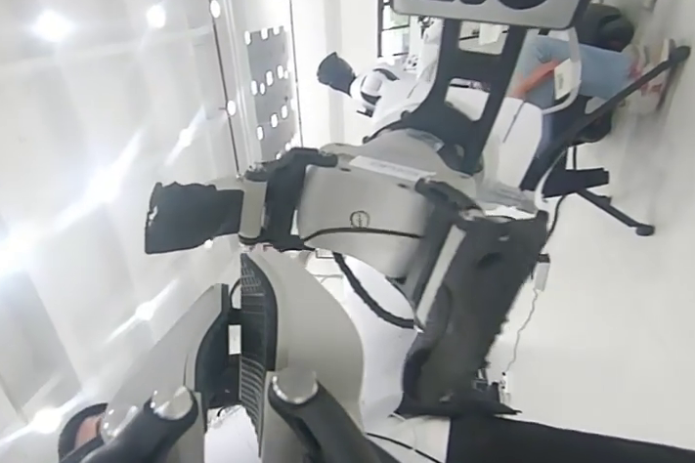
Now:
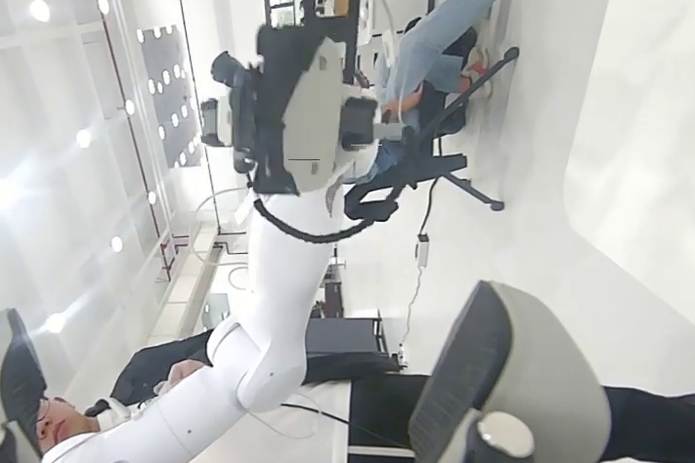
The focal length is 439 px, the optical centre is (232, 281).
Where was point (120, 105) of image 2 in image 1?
[222, 105]
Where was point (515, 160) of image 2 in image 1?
[674, 178]
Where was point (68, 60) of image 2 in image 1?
[178, 62]
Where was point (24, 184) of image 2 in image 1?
[129, 178]
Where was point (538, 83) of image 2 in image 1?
out of view
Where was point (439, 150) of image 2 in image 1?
[573, 162]
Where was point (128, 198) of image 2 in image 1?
hidden
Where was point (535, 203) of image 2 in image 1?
out of view
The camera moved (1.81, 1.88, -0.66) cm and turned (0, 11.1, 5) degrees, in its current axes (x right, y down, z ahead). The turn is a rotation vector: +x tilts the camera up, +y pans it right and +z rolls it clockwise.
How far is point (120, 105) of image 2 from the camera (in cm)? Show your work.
In image 1: (222, 105)
Lens distortion: small
Without the rotation = (222, 105) rotated by (0, -11.1, -5) degrees = (120, 106)
Parallax in y = 106 - 105 = 1 px, too small to triangulate
Estimated depth ~ 650.0 cm
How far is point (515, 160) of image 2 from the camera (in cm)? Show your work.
In image 1: (674, 178)
Lens distortion: small
Without the rotation = (674, 178) rotated by (0, -11.1, -5) degrees = (521, 164)
Parallax in x = 521 - 515 = 6 px, too small to triangulate
Estimated depth ~ 205.6 cm
